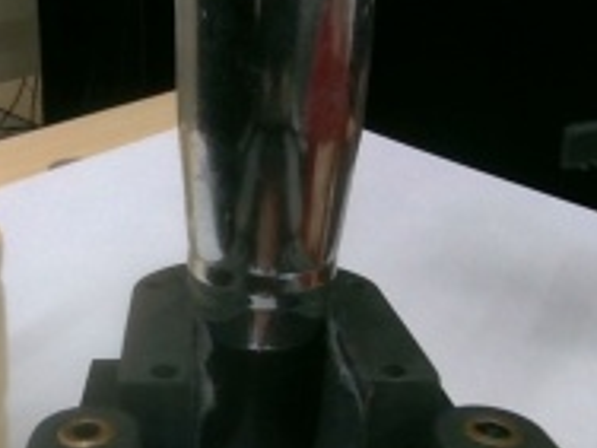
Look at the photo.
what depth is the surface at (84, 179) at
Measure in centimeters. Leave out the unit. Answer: 48.9
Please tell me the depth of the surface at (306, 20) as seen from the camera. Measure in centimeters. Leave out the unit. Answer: 7.2
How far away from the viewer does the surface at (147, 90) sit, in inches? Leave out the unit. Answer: 62.5
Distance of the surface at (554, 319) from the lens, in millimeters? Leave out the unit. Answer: 448
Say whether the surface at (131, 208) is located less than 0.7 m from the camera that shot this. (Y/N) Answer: Y
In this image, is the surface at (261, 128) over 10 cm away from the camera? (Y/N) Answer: N
